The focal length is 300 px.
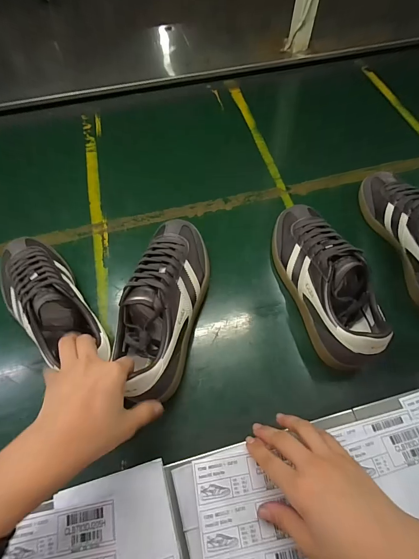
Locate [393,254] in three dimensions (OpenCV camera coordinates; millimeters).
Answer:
(312, -42, 519)

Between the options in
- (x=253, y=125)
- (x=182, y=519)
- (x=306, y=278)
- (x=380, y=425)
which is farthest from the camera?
(x=253, y=125)

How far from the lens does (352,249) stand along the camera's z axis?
40.1 centimetres

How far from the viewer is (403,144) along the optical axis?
65.9cm

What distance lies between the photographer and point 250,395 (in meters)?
0.400

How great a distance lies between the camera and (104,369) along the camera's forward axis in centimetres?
29.0

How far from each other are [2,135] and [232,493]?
2.639 feet

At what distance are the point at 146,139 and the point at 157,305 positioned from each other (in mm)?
633

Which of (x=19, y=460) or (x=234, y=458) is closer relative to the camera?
(x=19, y=460)

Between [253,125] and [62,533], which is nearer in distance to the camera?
[62,533]

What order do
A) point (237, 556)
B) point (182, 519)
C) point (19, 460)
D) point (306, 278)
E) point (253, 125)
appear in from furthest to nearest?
point (253, 125)
point (306, 278)
point (182, 519)
point (237, 556)
point (19, 460)

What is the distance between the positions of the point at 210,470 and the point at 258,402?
10.8cm

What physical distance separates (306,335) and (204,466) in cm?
22.3

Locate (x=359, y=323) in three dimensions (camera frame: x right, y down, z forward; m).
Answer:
(0.208, 0.060, 0.422)

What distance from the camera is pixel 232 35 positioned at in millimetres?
915

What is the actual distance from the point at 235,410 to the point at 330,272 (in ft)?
0.701

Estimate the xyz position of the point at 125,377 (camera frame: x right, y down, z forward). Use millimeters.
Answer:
(-83, 97, 302)

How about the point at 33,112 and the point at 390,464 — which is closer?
the point at 390,464

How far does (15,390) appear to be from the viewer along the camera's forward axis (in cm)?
41.5

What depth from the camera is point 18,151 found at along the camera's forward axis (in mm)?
692

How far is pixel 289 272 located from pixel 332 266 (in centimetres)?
8.5

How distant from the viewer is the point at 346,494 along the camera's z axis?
24.2 centimetres

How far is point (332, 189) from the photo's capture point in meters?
0.583
